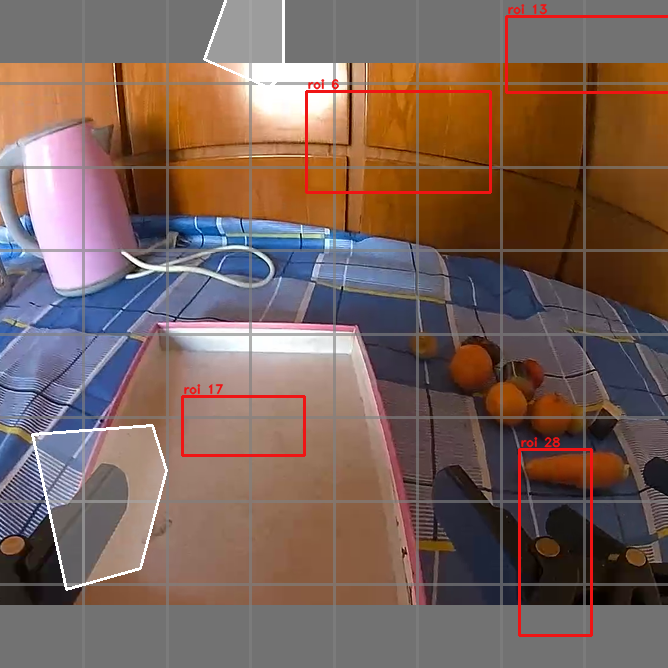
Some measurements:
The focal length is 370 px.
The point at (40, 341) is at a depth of 32 cm.
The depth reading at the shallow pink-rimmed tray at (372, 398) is 26 cm.
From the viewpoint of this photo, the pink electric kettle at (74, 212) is 36 cm away.
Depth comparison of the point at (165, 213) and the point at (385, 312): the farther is the point at (165, 213).
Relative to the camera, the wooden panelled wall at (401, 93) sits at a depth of 44 cm.
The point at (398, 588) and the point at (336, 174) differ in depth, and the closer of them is the point at (398, 588).
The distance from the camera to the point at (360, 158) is 51 cm.
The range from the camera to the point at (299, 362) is 32 cm.
